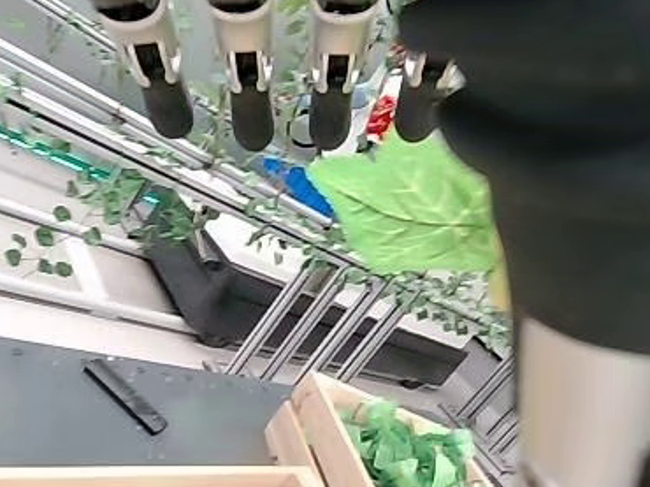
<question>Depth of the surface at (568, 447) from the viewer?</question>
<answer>7.1 cm</answer>
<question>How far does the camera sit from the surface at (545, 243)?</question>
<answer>6.3 cm</answer>
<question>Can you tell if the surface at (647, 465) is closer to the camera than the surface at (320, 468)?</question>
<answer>yes</answer>
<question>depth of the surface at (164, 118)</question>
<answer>18.2 cm</answer>
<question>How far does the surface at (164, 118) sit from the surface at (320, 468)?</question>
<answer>65.9 cm</answer>
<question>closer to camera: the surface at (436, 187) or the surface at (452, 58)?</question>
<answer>the surface at (452, 58)</answer>
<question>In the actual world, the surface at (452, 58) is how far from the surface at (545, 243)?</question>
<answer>2.3 cm</answer>
